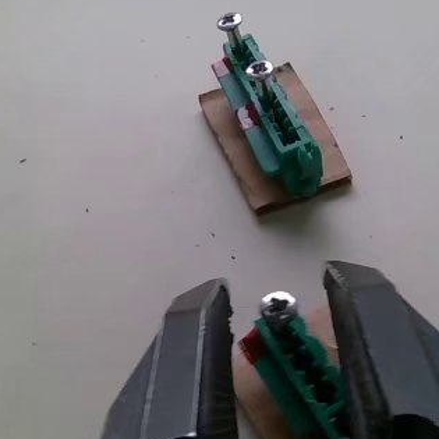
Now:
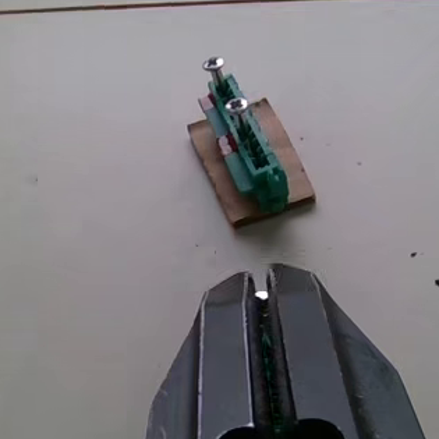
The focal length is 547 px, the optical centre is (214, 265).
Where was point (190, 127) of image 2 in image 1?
[201, 97]
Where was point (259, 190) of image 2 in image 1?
[288, 170]
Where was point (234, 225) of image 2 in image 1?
[257, 211]
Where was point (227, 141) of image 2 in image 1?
[248, 113]
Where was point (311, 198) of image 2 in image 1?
[347, 179]
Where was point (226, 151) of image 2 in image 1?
[246, 124]
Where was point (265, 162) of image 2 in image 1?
[295, 137]
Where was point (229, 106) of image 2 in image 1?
[250, 71]
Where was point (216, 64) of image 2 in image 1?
[233, 22]
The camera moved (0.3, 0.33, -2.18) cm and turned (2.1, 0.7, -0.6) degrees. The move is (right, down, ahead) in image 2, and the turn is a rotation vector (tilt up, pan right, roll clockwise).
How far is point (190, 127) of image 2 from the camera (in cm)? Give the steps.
Match in image 1: (201, 97)
Lens distortion: small
Corrected for the turn = (201, 97) rotated by (-2.1, -0.7, 0.6) degrees = (196, 118)
Parallax in y = 118 - 127 = -9 px, too small to triangulate
Estimated depth: about 17.1 cm
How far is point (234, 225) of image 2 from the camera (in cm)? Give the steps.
Match in image 1: (257, 211)
Lens distortion: small
Corrected for the turn = (257, 211) rotated by (-2.1, -0.7, 0.6) degrees = (251, 232)
Parallax in x = 251 - 234 = 17 px
Pixels from centre = 251 - 214 = 37 px
Depth = (focal length * move right - pixels from centre * move ahead) / parallax = (547 * 0.3 - 37 * (-2.18)) / 17 = (164.1 - (-80.66)) / 17 = 244.76 / 17 = 14.4 cm
